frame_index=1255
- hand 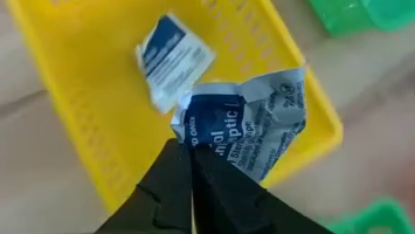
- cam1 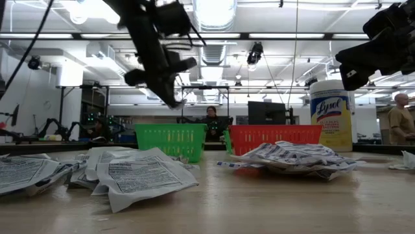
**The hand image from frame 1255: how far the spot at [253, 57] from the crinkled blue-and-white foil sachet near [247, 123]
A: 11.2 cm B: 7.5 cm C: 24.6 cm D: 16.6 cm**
A: 11.2 cm

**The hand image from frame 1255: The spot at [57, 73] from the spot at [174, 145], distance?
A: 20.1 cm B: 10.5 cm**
B: 10.5 cm

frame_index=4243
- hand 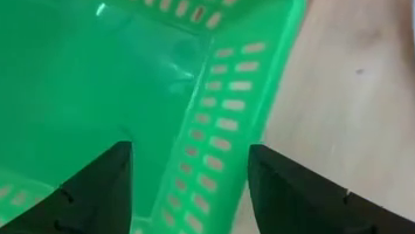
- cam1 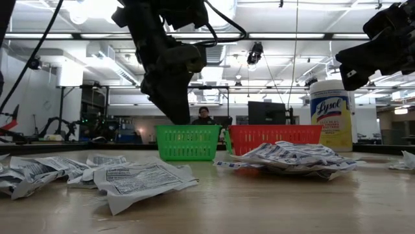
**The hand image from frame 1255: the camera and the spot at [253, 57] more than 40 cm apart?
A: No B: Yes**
A: No

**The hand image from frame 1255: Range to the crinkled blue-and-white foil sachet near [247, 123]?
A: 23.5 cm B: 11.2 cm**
B: 11.2 cm

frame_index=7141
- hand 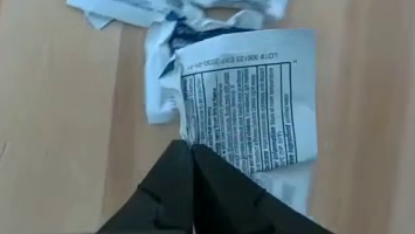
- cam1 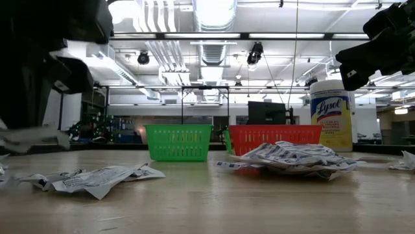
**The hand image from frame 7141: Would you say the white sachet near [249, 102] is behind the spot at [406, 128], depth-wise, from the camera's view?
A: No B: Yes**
A: No

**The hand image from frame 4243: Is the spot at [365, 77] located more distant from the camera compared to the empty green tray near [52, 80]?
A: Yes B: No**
A: Yes

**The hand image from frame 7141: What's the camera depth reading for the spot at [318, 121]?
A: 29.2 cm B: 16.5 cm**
B: 16.5 cm

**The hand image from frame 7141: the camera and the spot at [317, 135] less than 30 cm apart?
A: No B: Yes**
B: Yes

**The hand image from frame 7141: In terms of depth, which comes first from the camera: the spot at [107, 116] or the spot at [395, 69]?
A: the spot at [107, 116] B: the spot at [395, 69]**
A: the spot at [107, 116]

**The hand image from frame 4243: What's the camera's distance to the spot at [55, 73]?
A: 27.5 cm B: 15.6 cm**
B: 15.6 cm

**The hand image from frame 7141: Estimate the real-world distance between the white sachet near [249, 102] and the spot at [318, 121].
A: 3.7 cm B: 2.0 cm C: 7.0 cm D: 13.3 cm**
A: 3.7 cm

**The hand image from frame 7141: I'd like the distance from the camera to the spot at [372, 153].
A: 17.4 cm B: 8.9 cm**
A: 17.4 cm

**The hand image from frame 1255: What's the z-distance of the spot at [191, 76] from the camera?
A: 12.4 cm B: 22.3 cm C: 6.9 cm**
B: 22.3 cm

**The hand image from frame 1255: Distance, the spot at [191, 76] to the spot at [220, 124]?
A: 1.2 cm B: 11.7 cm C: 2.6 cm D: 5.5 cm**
B: 11.7 cm

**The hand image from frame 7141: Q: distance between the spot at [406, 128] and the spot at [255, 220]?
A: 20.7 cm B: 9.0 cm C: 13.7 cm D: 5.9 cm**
C: 13.7 cm

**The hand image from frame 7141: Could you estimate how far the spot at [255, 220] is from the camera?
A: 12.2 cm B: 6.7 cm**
B: 6.7 cm

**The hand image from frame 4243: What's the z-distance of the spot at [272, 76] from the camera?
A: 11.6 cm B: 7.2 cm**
A: 11.6 cm

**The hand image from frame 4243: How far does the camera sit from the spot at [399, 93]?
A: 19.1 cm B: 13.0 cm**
A: 19.1 cm

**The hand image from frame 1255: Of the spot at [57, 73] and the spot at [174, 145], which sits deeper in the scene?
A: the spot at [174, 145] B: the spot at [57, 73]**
B: the spot at [57, 73]

